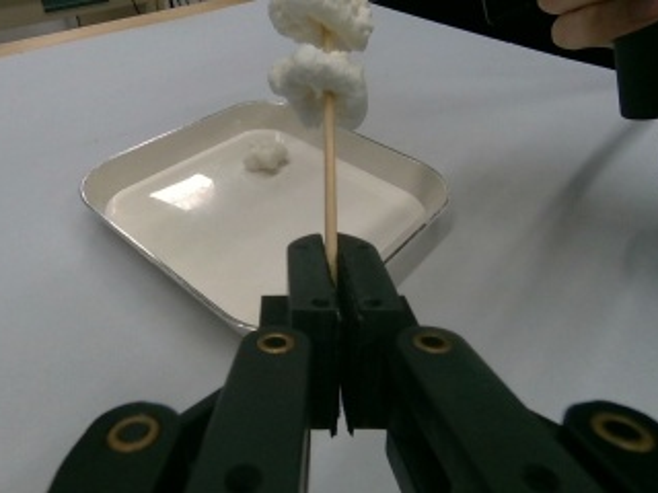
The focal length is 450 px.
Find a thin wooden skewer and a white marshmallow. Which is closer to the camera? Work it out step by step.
Thin wooden skewer: pixel (332, 247), depth: about 10.6 cm
White marshmallow: pixel (301, 27), depth: about 15.1 cm
Comparison: 10.6 < 15.1
Closer to the camera: thin wooden skewer
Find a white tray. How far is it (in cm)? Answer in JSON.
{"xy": [212, 231], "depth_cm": 22.6}
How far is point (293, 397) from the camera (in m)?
0.06
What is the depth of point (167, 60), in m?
0.39
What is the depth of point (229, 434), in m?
0.05
